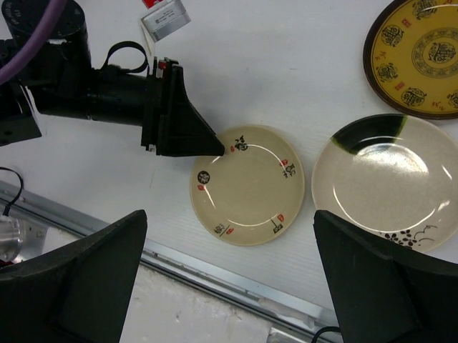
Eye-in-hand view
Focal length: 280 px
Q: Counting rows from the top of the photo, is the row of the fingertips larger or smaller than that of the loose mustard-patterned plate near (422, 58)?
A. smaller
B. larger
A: B. larger
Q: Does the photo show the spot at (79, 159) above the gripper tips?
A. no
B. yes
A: B. yes
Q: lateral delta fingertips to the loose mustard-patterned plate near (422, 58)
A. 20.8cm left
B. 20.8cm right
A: B. 20.8cm right
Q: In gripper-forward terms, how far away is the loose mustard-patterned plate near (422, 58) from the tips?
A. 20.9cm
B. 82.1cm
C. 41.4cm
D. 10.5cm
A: A. 20.9cm
